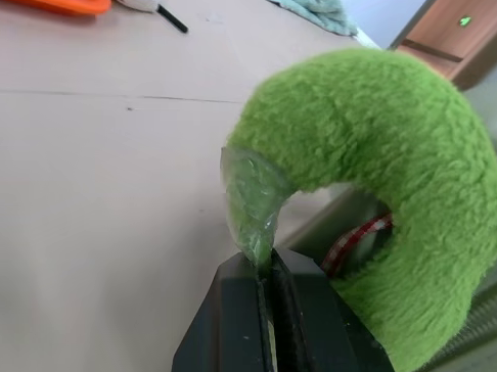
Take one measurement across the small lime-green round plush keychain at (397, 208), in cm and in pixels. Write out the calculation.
Actual span ~ 5.8 cm
Endpoints: (252, 95), (483, 275)
Span in the image = sqrt((483 - 252)**2 + (275 - 95)**2) = 293 px
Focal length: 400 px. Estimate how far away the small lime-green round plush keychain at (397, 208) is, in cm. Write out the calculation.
Depth = focal length * actual span / span in the image = 400 * 5.8 / 293 = 7.9 cm
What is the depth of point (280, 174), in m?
0.080
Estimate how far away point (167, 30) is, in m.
0.356
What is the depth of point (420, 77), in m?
0.073
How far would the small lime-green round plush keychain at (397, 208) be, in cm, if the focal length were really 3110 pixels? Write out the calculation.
Depth = focal length * actual span / span in the image = 3110 * 5.8 / 293 = 61.6 cm
